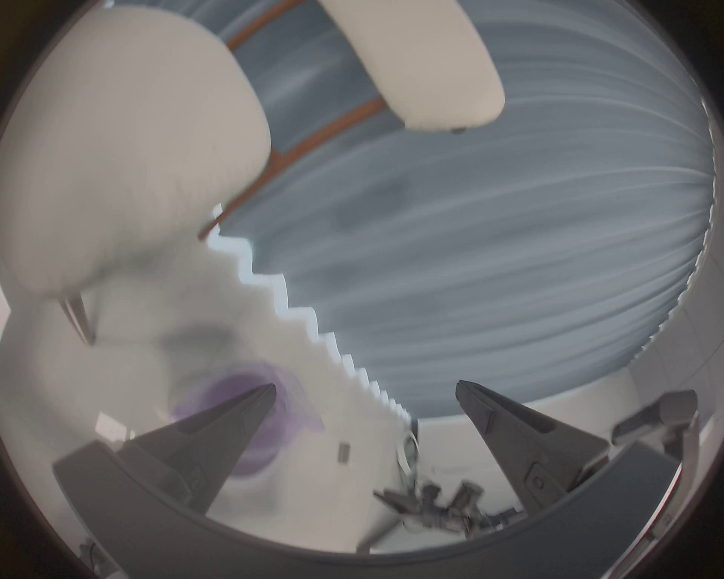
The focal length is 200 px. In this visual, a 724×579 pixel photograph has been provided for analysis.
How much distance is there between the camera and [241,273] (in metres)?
0.620

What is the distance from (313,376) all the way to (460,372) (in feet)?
2.719

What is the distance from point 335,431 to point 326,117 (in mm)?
1217

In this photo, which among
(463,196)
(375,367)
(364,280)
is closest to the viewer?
(463,196)

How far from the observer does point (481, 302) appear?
65.1cm

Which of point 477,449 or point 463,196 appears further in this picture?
point 477,449

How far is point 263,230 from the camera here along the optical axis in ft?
1.943

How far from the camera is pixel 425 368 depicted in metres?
1.043

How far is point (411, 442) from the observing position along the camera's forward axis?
60.36 inches

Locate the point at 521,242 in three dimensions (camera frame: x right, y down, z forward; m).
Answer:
(0.478, -0.143, 0.481)

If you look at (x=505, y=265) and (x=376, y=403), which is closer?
(x=505, y=265)

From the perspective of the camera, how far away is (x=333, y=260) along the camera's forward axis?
0.635 metres

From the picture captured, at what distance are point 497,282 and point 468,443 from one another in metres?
1.915

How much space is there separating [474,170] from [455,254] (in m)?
0.244

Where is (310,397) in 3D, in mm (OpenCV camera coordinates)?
(-229, 478, 792)

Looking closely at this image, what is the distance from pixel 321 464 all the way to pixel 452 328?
0.832m

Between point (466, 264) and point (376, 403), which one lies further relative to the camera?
point (376, 403)

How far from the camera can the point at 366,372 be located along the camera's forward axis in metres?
1.158

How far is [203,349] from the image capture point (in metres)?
0.440

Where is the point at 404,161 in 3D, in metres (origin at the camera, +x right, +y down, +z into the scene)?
(0.101, -0.306, 0.409)

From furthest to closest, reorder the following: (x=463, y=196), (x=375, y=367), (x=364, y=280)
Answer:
(x=375, y=367)
(x=364, y=280)
(x=463, y=196)

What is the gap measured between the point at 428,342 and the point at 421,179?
0.685 metres

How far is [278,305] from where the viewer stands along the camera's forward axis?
0.748m
